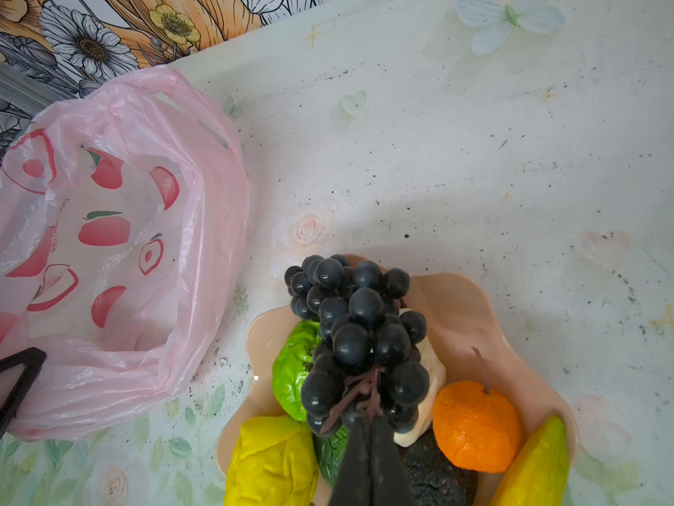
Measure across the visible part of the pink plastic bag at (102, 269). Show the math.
Physical span ≈ 37.6 cm
Opposite edges: (47, 438), (169, 68)
Span in pixels = √((169 − 47)² + (438 − 68)²) = 390 px
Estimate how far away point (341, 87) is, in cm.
36.0
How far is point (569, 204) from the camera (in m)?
0.248
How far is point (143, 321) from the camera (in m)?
0.381
